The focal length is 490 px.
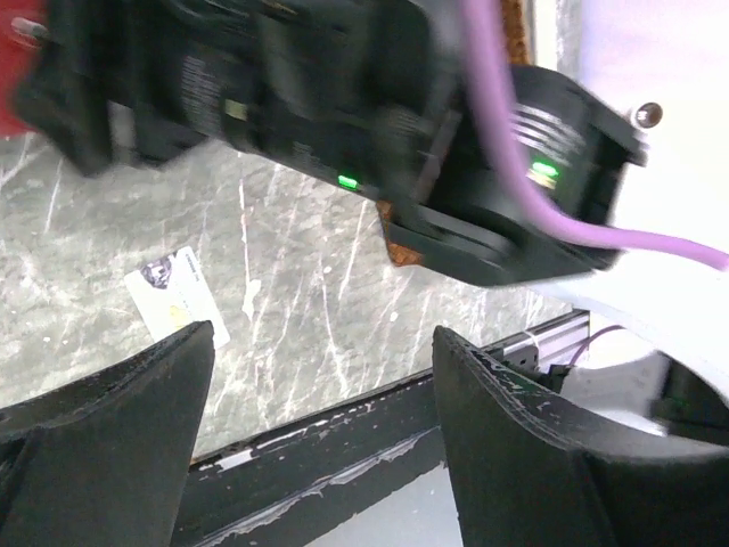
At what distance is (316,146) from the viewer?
198 mm

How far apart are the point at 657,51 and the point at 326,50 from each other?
0.780 metres

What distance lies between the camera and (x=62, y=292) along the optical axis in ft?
1.011

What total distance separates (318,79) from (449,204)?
0.065 m

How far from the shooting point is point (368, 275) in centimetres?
49.7

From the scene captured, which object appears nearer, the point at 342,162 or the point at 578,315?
the point at 342,162

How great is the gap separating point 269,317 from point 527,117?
292 mm

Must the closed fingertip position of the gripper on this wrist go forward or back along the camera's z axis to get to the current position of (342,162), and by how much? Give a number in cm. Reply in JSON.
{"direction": "forward", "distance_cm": 4.9}

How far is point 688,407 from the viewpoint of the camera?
329 millimetres

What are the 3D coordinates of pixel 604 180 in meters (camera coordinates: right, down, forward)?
(0.093, -0.036, 0.195)

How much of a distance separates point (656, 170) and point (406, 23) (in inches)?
5.12

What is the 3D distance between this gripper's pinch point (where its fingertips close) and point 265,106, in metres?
0.103

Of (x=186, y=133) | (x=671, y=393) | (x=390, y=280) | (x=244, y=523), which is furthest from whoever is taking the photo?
(x=390, y=280)

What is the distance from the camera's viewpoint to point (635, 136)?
199mm

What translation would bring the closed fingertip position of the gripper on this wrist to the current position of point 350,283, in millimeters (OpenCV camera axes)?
(-1, -9, 331)

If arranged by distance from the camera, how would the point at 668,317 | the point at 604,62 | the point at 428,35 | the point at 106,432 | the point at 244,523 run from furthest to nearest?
the point at 604,62 > the point at 244,523 > the point at 668,317 > the point at 428,35 > the point at 106,432

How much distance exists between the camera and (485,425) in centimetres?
9.5

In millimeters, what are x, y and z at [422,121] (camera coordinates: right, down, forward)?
(18, -49, 159)

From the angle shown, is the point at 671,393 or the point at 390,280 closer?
the point at 671,393

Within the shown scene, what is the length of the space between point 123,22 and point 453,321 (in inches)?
19.16

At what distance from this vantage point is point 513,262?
186mm

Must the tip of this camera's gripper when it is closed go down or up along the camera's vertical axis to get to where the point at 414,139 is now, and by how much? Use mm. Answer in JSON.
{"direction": "up", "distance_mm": 63}

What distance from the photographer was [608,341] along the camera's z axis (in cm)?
84.8

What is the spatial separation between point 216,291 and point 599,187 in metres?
0.285

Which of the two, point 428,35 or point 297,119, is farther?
point 297,119

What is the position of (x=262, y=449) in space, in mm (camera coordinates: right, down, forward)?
(-90, 155, 426)

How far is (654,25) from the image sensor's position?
2.402 ft
